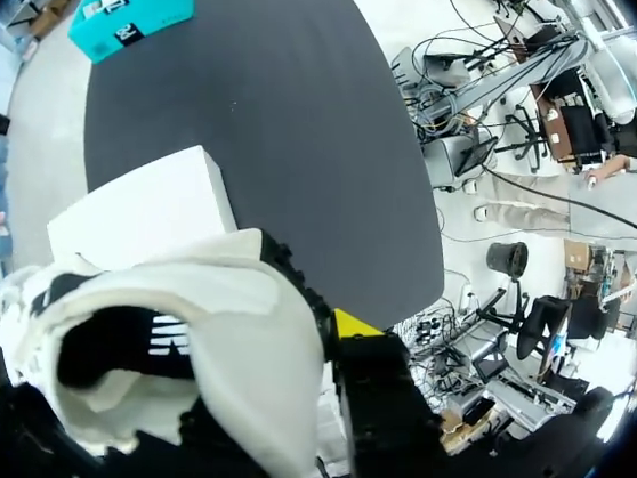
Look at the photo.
the surface at (313, 212)/the surface at (462, 48) closer to camera - The surface at (313, 212).
measured depth of the surface at (340, 292) - 45.0 cm.
real distance the surface at (168, 210) to the surface at (313, 212) - 24.8 cm.
